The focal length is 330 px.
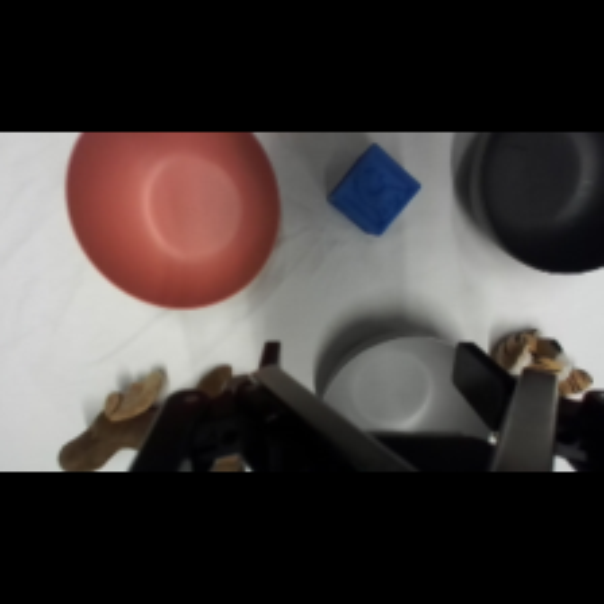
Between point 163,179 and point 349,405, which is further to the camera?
point 349,405

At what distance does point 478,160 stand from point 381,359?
211 millimetres

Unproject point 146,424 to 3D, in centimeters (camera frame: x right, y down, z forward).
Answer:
(-16.0, 12.2, 33.3)

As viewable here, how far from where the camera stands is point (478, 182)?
0.277m

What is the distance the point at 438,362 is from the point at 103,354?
0.362 metres

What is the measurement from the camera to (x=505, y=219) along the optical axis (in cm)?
33.1

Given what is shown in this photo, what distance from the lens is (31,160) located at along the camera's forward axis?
0.308 meters

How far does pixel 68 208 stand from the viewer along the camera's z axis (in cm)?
26.2

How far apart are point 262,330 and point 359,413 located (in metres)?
0.147

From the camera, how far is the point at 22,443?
0.378m

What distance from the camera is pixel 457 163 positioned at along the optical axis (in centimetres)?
32.0

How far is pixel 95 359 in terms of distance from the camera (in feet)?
1.169

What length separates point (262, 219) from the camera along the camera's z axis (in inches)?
11.94

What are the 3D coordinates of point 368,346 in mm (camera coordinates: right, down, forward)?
(62, 39, 313)

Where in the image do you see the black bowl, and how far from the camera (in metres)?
(532,198), 0.328 metres

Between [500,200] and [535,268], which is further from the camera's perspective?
[500,200]

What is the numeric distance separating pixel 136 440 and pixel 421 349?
12.20 inches
